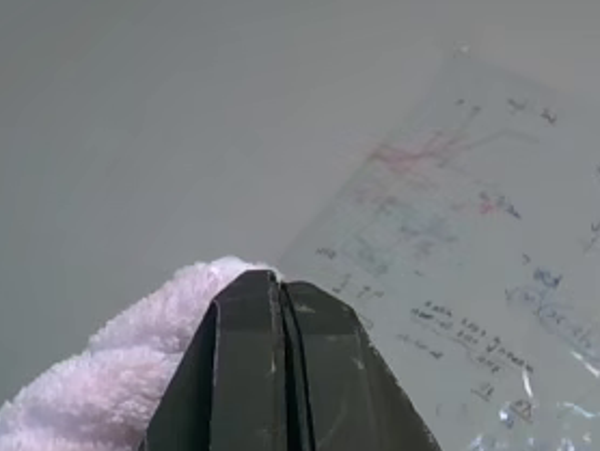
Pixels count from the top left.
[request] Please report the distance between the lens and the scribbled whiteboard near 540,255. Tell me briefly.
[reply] The distance from the camera to the scribbled whiteboard near 540,255 is 4.0 feet.
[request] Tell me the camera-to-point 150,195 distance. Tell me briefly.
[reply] The camera is separated from point 150,195 by 5.0 feet.
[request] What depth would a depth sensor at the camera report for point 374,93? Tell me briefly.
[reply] Relative to the camera, point 374,93 sits at a depth of 4.8 feet.
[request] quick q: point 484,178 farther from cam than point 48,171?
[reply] no
